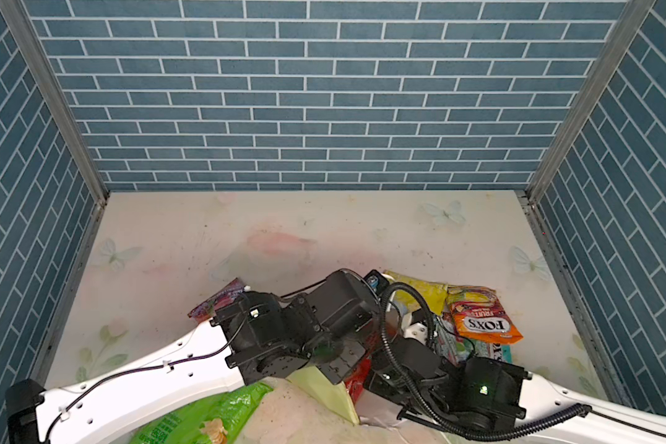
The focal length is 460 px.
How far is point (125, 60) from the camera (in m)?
0.977
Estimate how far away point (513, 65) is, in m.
0.990
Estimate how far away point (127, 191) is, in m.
1.261
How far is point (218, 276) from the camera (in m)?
1.065
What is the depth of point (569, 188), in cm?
113.9
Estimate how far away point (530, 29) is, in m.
0.934
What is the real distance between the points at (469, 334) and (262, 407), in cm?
43.7
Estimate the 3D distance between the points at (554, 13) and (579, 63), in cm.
13.9
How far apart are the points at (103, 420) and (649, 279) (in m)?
0.962
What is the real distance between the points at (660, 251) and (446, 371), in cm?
58.5
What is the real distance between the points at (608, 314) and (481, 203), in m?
0.392
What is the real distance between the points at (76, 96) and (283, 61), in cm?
48.8
